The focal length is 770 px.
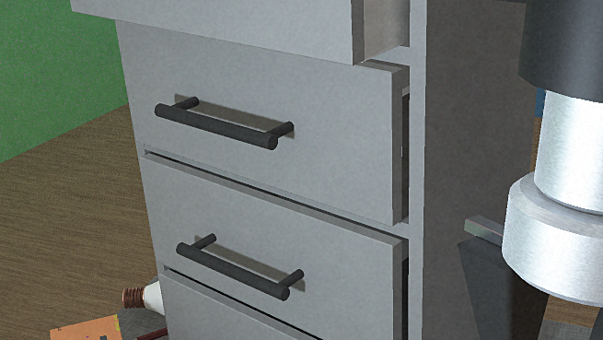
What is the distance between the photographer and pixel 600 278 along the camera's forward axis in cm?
25.7

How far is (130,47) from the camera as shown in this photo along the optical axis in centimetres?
65.9

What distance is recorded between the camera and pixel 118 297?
2.60 m

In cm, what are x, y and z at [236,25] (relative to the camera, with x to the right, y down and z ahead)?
(-4.3, -9.5, 50.6)

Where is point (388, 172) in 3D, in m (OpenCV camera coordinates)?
(0.059, 0.002, 0.520)

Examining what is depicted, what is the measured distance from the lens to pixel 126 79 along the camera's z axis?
0.68m

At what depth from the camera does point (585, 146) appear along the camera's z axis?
255mm

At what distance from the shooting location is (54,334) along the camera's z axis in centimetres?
76.8

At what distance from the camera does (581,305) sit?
7.859 feet

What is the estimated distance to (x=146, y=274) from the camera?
2.72m

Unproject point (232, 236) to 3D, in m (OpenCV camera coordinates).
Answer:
(-0.060, 0.057, 0.663)

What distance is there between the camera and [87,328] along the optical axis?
2.538 feet
